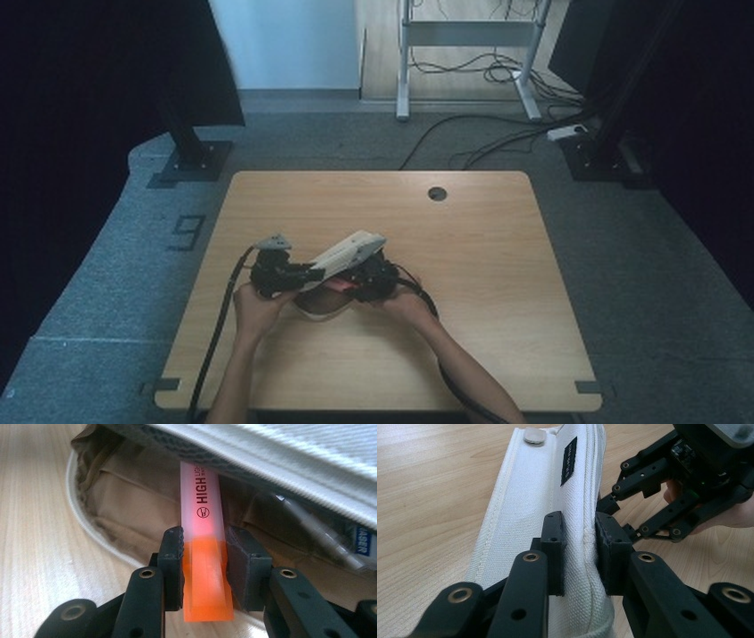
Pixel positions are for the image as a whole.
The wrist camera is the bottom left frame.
- the orange highlighter seen at x=204, y=544 / the pen seen at x=311, y=531 distance: 7.9 centimetres
- viewer distance to the pen seen at x=311, y=531: 12.3 centimetres
- range to the surface at x=255, y=619: 10.8 centimetres
- further back: the surface at x=29, y=562 or the surface at x=103, y=614: the surface at x=29, y=562
- estimated depth of the orange highlighter seen at x=204, y=544: 8.9 centimetres
- measured distance the surface at x=103, y=614 to the surface at x=52, y=602: 8.0 centimetres
- Euclidean distance the surface at x=29, y=562 to the surface at x=255, y=619: 14.7 centimetres
